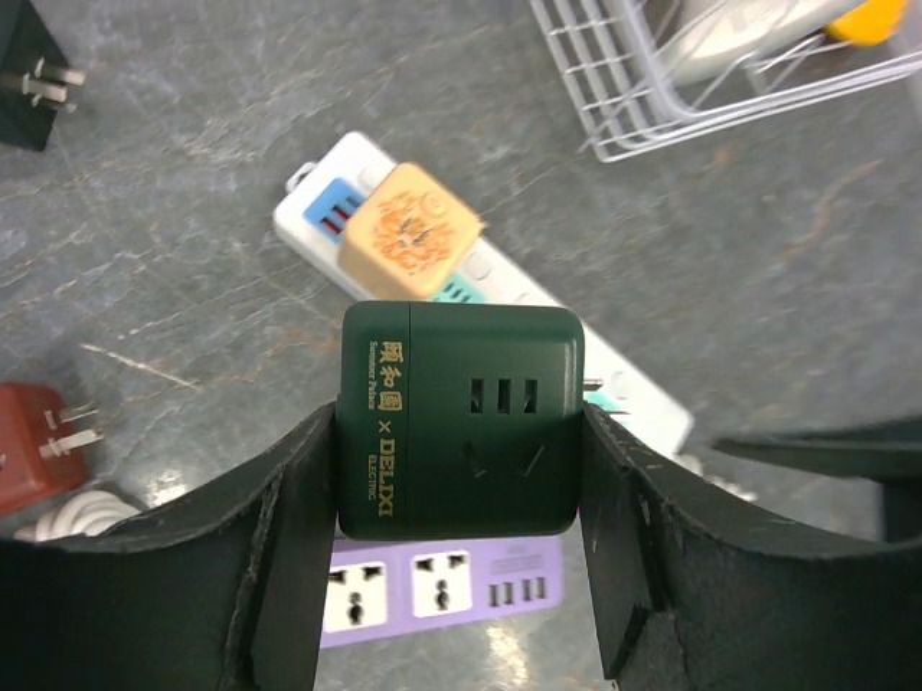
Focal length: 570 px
Depth reading at the green cube plug?

Approximately 5.2 inches.

Distance between the white power strip at (324, 216) and the green cube plug at (461, 418) please

Approximately 9.4 inches.

Can I get the width of the green cube plug?

Approximately 2.3 inches.

